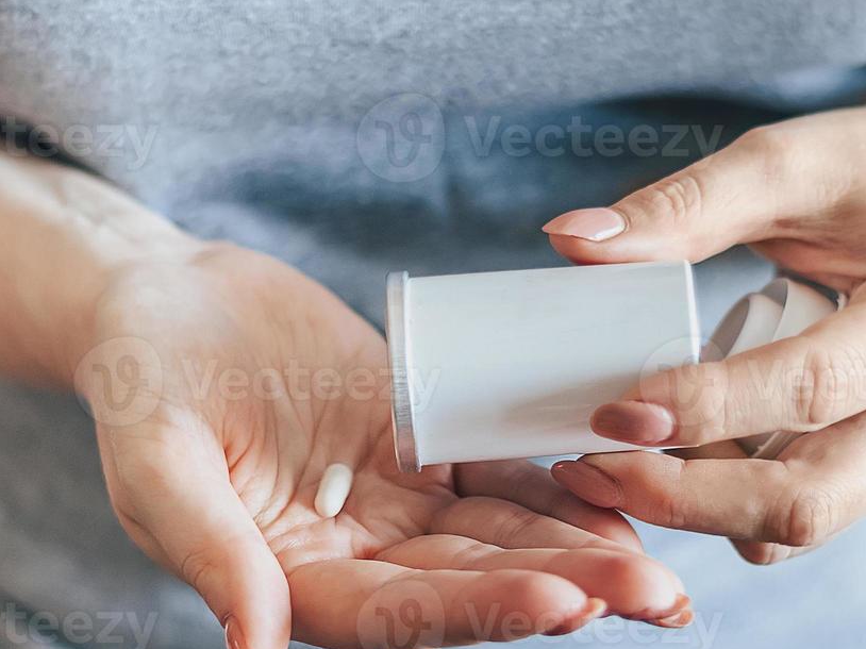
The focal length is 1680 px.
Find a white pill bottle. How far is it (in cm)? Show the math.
Location: (556, 352)
Edge pixels: (394, 380), (834, 305)
Span in the image = √((834 - 394)² + (380 - 305)²) = 446 px
True span ≈ 8.3 cm
Depth = focal length · true span / span in the image = 1680 · 8.3 / 446 = 31.3 cm
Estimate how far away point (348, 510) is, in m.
0.32
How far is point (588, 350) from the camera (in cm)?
31.1
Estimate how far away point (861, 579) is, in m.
0.36
